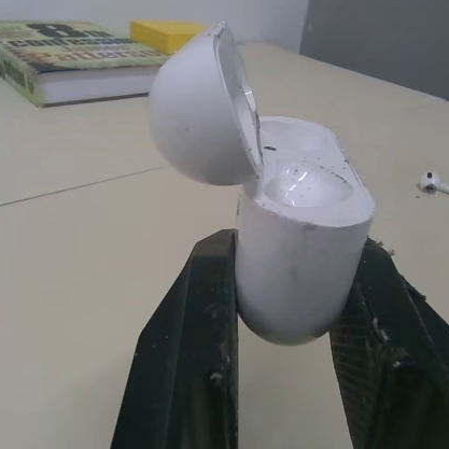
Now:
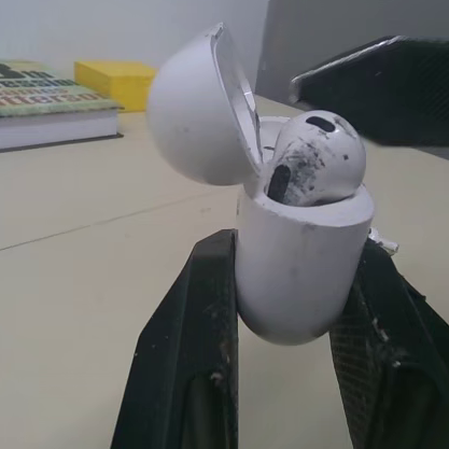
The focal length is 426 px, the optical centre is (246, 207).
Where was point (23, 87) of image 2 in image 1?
[88, 45]
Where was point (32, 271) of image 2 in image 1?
[128, 200]
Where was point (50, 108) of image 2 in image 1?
[118, 62]
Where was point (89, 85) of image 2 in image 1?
[148, 43]
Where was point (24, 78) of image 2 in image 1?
[87, 36]
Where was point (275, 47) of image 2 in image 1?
[320, 7]
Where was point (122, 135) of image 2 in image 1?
hidden
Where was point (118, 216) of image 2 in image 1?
hidden
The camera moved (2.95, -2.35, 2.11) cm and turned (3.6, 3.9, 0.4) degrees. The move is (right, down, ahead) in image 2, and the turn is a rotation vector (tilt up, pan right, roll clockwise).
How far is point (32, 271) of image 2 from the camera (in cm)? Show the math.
Same point in image 1: (128, 200)
Lens distortion: small
With the camera's turn undone = (128, 200) rotated by (-3.6, -3.9, -0.4) degrees = (96, 228)
Disparity in x = 96 - 32 = 64 px
Pixels from centre = 96 - 246 = -150 px
Depth = (focal length * move right - pixels from centre * move ahead) / disparity = (426 * 2.95 - (-150) * 2.11) / 64 = (1256.7 - (-316.5)) / 64 = 1573.2 / 64 = 24.6 cm
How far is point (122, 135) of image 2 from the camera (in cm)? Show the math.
Same point in image 1: hidden, so can't triangulate
Depth by eye ~ 46.5 cm
